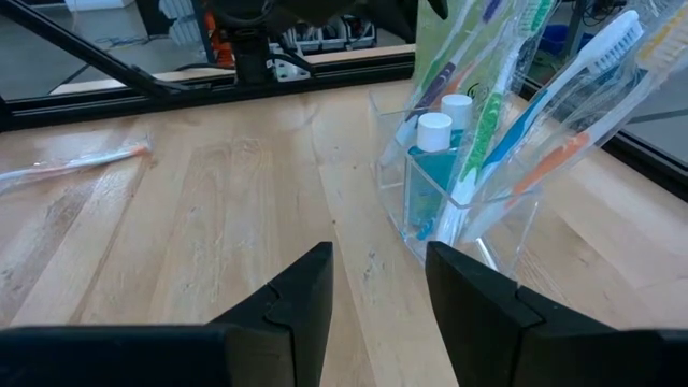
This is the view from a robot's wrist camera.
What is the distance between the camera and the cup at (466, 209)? roughly 0.226 m
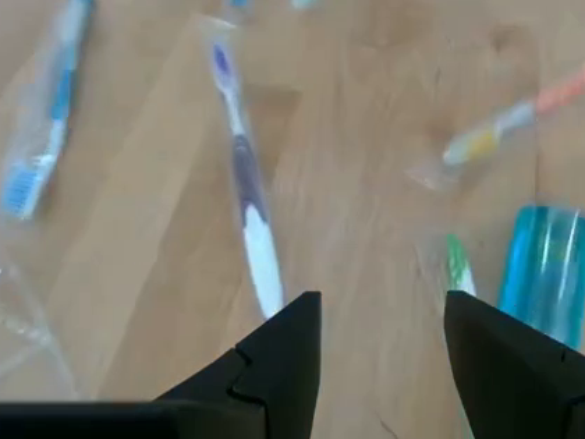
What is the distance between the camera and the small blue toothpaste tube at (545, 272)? roughly 0.189 m
